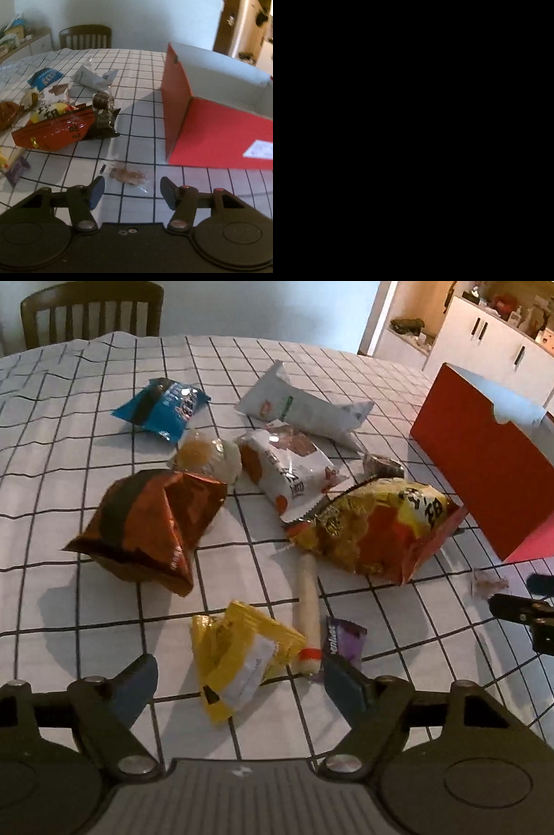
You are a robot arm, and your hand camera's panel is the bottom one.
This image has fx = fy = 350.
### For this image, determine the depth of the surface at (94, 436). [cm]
28.3

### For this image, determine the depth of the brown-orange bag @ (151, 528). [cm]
17.2

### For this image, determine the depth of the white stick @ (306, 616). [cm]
21.2

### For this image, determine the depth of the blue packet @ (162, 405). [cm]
28.8

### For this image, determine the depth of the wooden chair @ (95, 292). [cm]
72.5

